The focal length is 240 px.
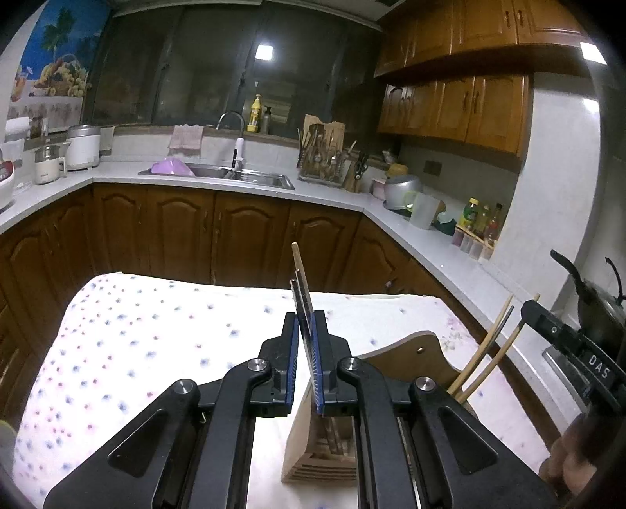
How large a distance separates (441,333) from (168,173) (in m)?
1.28

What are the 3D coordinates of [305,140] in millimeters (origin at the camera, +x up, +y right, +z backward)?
(692, 27, -1319)

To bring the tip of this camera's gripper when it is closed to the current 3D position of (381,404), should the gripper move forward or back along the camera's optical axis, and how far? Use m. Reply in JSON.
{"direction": "back", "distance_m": 0.075}

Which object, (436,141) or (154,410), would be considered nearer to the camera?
(154,410)

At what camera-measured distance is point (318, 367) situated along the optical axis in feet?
0.26

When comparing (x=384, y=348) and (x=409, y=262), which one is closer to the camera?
(x=384, y=348)

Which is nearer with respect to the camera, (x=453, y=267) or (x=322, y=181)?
(x=453, y=267)

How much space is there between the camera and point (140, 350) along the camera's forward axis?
0.26m

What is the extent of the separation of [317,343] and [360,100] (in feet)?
6.27

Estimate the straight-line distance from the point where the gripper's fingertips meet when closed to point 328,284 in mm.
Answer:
1228

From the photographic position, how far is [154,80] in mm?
1173

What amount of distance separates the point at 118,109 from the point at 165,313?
1.90 m

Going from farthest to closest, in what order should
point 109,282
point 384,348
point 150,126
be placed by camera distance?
point 150,126, point 109,282, point 384,348

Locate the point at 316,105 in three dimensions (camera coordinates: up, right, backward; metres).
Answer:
(1.084, 0.111, -1.487)

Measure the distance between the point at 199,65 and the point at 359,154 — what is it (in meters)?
1.33

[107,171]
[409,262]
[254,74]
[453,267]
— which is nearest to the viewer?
[453,267]

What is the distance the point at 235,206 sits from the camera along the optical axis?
105.9 cm

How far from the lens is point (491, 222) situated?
0.85m

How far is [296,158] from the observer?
1494 mm

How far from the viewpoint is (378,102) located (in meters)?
1.52

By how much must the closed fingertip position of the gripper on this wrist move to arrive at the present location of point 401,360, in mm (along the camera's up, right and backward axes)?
(-40, 73, -24)

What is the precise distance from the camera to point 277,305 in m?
0.41

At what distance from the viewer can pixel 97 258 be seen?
1.01 metres

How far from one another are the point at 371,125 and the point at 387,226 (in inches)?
44.25

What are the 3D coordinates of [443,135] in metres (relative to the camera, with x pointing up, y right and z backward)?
(0.593, 0.689, -0.916)

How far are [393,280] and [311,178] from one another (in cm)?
87.0

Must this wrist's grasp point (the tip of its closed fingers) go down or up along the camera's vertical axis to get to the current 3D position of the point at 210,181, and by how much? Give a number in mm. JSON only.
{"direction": "up", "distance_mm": 382}
